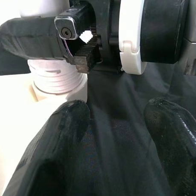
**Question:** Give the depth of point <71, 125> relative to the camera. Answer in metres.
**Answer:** 0.07 metres.

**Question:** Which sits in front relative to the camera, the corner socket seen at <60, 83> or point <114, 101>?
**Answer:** The corner socket seen at <60, 83>.

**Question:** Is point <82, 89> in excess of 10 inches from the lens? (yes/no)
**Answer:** No.

